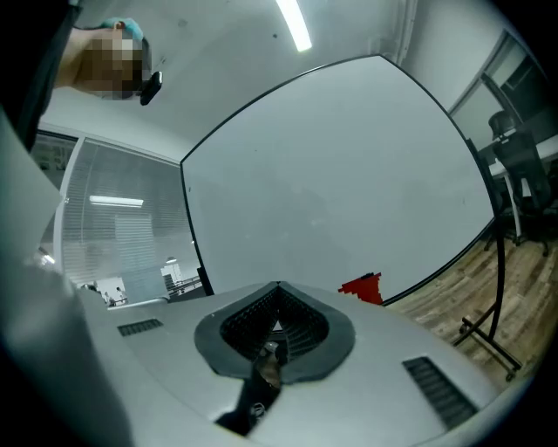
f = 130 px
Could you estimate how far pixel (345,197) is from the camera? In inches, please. The depth is 12.1 in.
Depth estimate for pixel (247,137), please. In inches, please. Looks like 15.9 in.
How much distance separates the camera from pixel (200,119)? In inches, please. Somewhere near 41.9 in.
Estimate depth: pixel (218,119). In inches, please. About 46.1 in from the camera.
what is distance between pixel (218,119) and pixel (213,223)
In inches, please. I get 55.3 in.
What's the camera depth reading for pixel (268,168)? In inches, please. The depth is 14.8 in.
